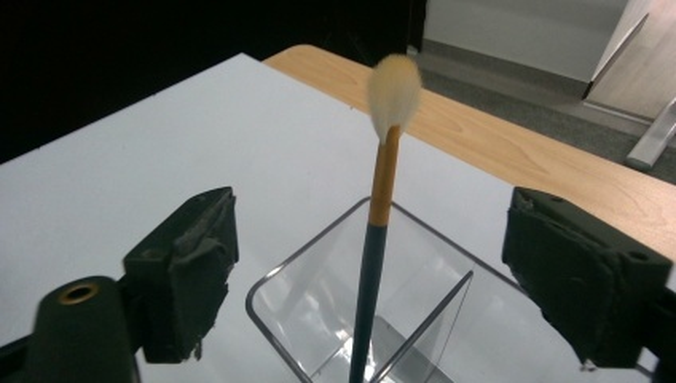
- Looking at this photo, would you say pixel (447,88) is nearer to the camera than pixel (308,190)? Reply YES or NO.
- NO
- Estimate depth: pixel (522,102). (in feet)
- About 4.6 ft.
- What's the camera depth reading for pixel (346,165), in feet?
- Maybe 0.9 ft.
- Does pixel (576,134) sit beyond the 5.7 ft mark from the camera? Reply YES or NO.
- NO
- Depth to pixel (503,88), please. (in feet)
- 4.9 ft.
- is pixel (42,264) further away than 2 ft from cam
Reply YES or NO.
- NO
